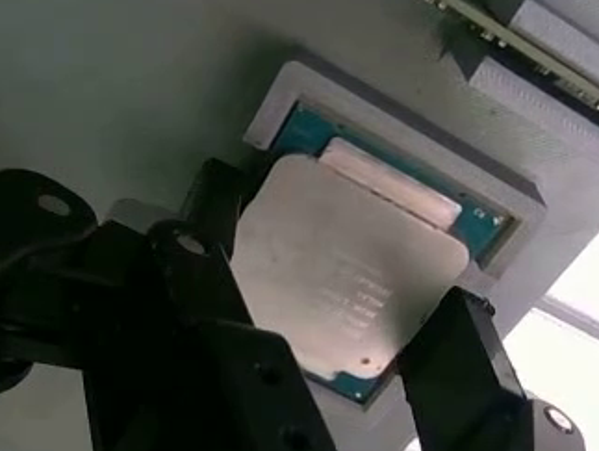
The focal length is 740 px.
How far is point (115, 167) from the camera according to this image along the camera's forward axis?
0.505 ft

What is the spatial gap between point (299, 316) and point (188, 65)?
5.4cm

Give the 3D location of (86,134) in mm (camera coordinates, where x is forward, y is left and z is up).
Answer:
(151, 43, 18)

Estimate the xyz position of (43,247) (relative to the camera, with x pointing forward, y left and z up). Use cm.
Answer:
(9.9, 3.5, -0.3)

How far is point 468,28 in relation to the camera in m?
0.135

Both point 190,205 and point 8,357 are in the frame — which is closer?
point 8,357

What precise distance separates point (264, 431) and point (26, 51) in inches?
3.94

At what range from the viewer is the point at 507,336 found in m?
0.174

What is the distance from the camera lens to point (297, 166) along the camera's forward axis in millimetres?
136

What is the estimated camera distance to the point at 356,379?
0.161 metres

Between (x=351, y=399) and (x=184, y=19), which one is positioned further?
(x=351, y=399)

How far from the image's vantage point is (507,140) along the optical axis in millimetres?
146

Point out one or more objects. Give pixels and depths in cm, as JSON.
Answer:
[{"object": "chip", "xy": [342, 275], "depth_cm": 14.7}]

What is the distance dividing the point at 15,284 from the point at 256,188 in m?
0.054

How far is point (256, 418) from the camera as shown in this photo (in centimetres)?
7.9

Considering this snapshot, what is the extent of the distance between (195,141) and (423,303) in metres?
0.057

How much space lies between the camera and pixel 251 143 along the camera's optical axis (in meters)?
0.137

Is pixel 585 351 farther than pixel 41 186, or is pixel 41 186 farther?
pixel 585 351
